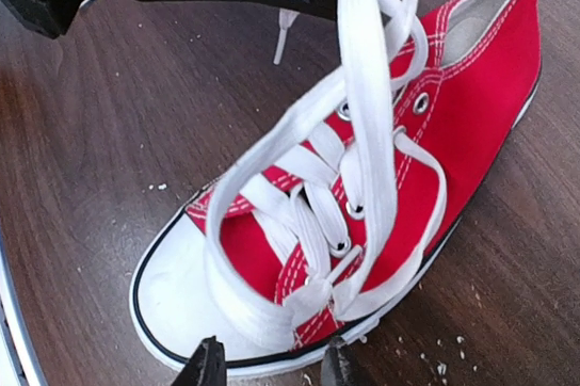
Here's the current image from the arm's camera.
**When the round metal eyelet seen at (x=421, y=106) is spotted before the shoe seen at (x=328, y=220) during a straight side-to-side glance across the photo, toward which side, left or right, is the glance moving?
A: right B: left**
B

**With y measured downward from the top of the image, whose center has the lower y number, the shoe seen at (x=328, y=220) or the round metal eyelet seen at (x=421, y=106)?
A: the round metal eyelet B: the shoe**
A

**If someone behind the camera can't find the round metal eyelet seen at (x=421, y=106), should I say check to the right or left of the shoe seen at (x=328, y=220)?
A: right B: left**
A

